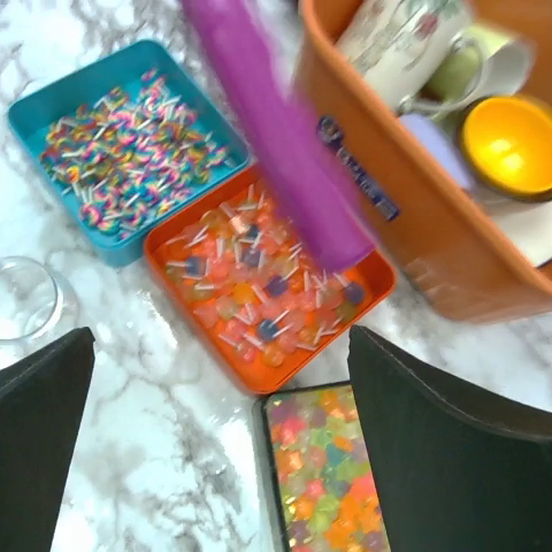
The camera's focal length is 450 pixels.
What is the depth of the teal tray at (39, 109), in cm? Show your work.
True span ≈ 18.8 cm
Edges: (56, 195), (198, 89)
Apparent span = √((198 − 56)² + (195 − 89)²) = 177 px
Depth = focal length × true span ÷ apparent span = 450 × 18.8 ÷ 177 = 47.8 cm
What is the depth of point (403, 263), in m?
0.474
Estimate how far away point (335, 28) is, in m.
0.471
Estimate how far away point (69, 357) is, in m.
0.128
